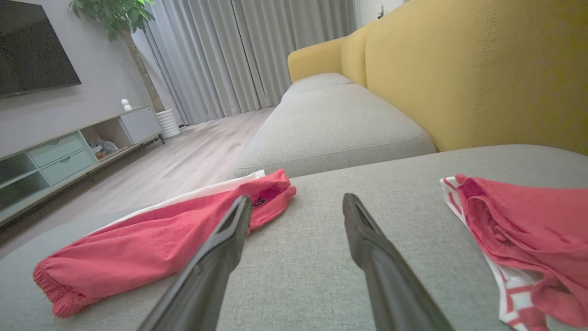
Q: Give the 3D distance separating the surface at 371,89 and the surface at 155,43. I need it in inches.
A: About 138.7 inches.
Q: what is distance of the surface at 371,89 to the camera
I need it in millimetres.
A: About 1276 millimetres from the camera.
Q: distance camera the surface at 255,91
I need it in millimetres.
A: Somewhere near 3502 millimetres.
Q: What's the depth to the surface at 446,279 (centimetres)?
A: Maybe 17.6 centimetres.
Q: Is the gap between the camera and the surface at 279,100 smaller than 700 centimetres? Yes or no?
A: yes
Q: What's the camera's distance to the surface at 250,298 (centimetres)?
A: 19.8 centimetres from the camera.
